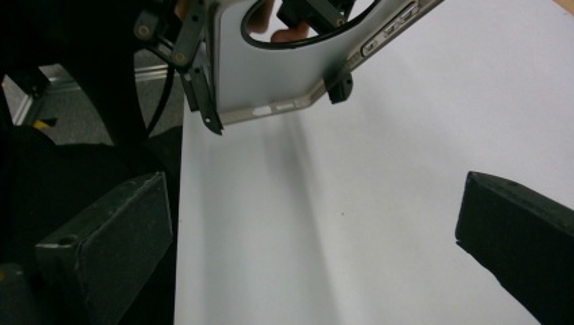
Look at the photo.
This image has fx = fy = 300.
Prompt: Depth of point (68,172) from the viewer? Give it in mm.
Response: 269

Prompt: how far away is point (192,58) from the camera in this shot
Give it in mm.
Response: 160

Prompt: Judge whether point (321,52) lies more than 300 millimetres away from the camera.
Response: no

Prompt: What's the camera's distance to point (171,138)? Give it in mm.
Response: 401

Prompt: From the camera, how far is point (340,38)? Give it in mm.
Response: 136

Prompt: Point (390,20) or point (366,279): which one is farther away from the camera?
Response: point (366,279)

Prompt: How far is point (192,58) away from point (171,138)? Give it in mm.
Response: 264

